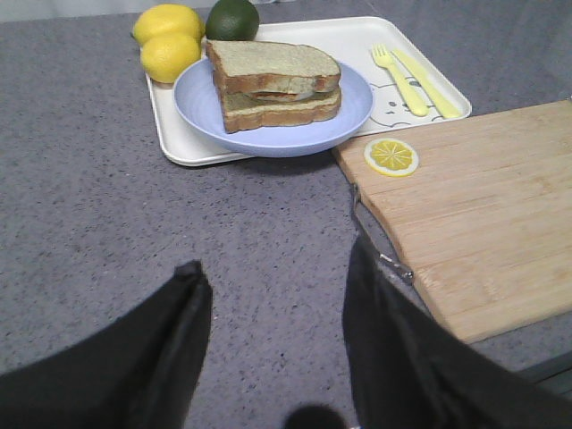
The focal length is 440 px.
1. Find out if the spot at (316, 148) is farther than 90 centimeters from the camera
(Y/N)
N
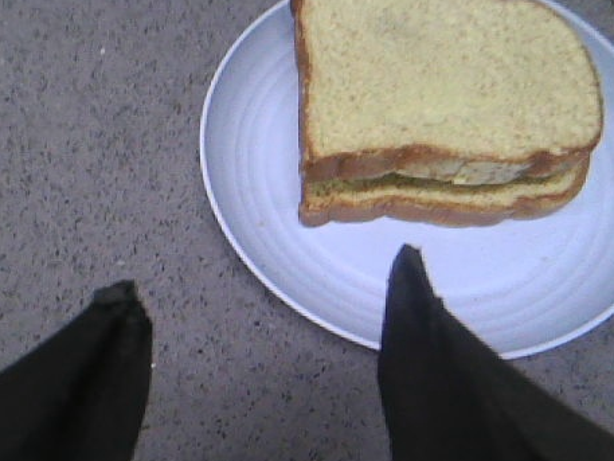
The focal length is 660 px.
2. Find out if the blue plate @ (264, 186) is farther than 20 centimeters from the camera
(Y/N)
Y
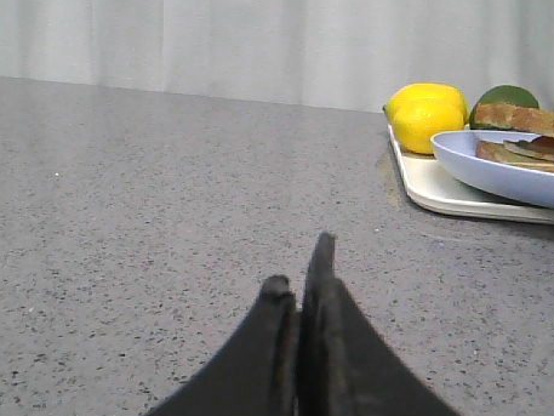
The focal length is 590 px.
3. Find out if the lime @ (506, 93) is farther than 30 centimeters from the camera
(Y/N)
Y
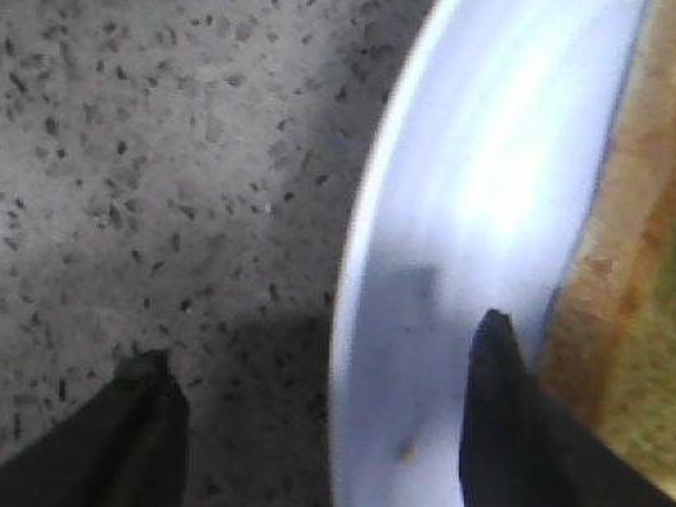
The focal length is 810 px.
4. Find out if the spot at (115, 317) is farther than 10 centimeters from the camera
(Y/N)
Y
